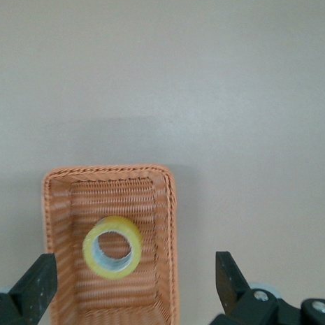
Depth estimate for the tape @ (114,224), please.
Measured from the camera, the tape @ (114,224) is 50.9 cm away.

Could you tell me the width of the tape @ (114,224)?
In reality, the tape @ (114,224) is 11.5 cm wide.

